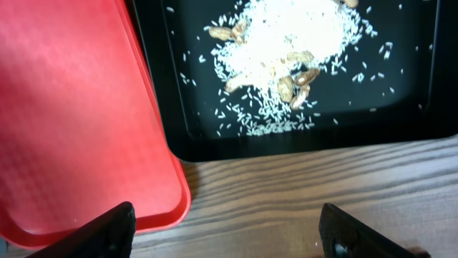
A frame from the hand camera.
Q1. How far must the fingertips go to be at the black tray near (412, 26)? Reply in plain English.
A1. From the end effector fingertips to the black tray near (412, 26) it is 23.8 cm.

